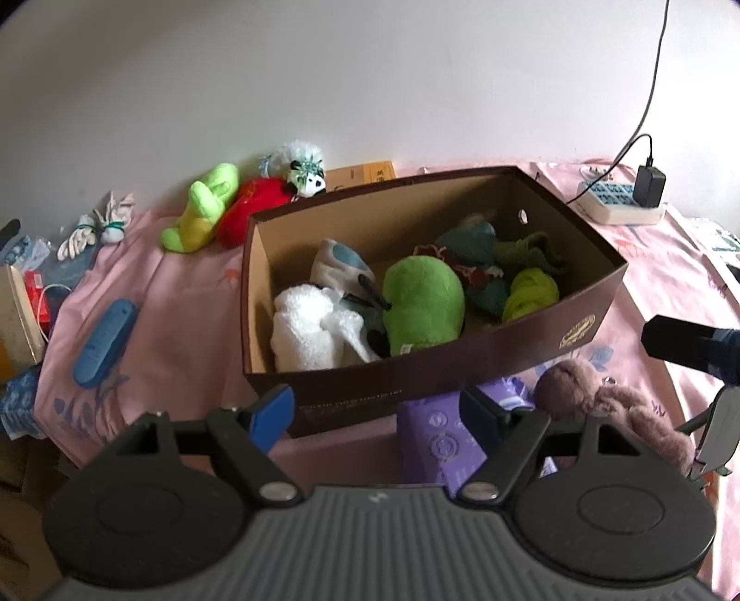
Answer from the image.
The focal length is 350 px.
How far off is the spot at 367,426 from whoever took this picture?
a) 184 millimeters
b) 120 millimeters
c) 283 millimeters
c
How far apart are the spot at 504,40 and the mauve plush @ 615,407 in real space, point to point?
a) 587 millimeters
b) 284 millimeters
a
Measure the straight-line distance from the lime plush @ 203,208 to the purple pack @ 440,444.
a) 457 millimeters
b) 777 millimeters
a
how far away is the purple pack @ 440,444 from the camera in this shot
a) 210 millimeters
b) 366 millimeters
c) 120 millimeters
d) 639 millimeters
a
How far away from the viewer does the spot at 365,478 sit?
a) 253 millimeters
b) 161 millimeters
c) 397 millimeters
a
